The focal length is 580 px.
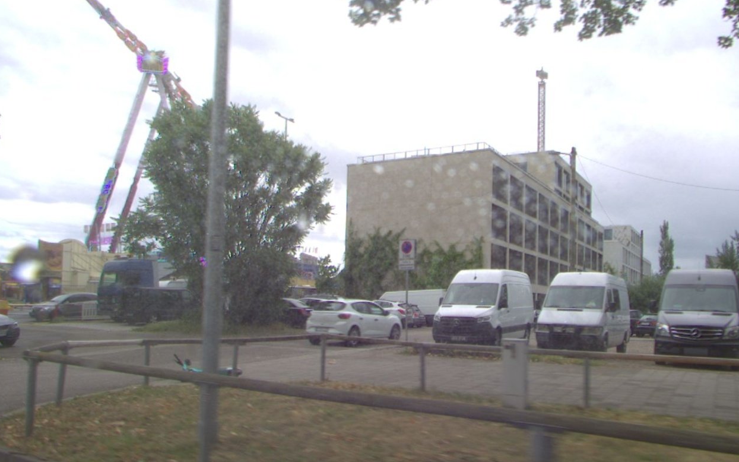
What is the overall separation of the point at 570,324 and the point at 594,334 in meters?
0.67

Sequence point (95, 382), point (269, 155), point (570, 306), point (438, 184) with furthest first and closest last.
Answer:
point (438, 184) > point (269, 155) > point (570, 306) > point (95, 382)

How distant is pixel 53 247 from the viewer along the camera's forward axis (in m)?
40.1

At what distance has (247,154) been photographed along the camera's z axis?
895 inches

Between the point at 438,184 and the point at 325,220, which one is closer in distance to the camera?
the point at 325,220

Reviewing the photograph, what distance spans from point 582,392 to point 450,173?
1680 inches

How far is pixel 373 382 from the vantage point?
10412mm

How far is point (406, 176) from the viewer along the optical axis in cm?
5370

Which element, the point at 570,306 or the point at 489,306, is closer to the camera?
the point at 570,306

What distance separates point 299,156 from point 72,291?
22.1 meters

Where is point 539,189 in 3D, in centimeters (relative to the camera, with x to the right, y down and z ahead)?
(1817, -419, 6219)

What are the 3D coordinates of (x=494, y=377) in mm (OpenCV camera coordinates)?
(2439, 2742, 11117)

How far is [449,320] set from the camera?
17450 mm

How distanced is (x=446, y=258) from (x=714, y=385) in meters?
39.9

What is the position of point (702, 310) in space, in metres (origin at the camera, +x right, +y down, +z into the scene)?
(8.33, 1.91, 14.25)

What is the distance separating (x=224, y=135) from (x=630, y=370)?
10.8m

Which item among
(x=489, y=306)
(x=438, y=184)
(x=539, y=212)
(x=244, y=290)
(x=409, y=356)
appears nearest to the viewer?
(x=409, y=356)

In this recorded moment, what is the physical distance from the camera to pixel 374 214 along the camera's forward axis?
5508 centimetres

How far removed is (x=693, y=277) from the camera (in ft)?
50.5

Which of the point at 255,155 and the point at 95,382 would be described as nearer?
the point at 95,382

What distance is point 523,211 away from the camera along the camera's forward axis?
188ft

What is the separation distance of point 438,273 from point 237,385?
35838 millimetres

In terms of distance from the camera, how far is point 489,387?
9.86 meters
